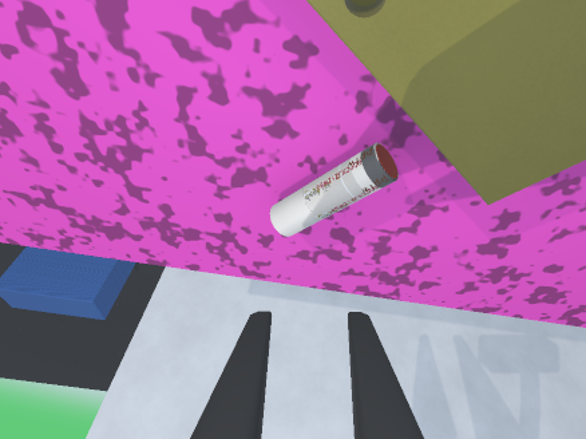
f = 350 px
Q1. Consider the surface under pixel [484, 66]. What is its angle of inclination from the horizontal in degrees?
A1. 0

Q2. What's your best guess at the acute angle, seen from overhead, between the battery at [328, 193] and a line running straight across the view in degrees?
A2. 44

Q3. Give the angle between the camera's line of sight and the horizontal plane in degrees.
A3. 41

